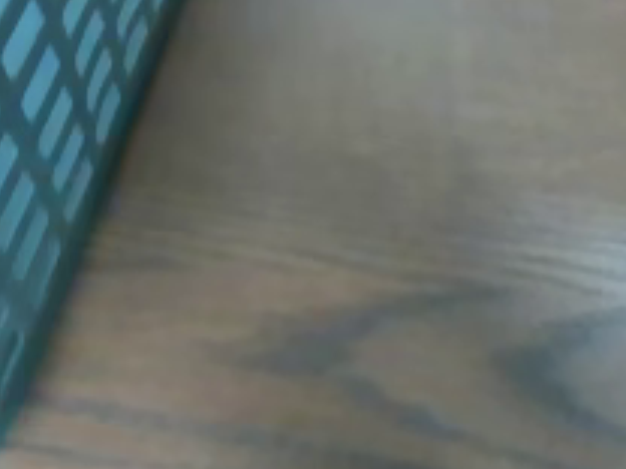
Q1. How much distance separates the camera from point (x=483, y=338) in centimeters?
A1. 41.0 cm

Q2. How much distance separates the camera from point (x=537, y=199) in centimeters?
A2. 43.8 cm

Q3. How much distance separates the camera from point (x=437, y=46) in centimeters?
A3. 48.5 cm

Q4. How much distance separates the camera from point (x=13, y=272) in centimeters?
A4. 36.1 cm

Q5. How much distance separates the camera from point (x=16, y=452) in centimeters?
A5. 40.7 cm

